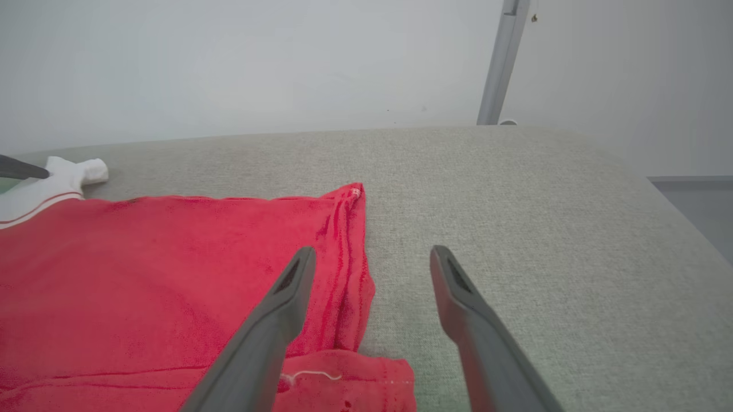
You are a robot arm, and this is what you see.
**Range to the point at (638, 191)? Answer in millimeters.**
263 mm

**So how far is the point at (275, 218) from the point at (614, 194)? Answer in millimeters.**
310 mm

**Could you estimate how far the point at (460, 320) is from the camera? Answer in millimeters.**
78 mm

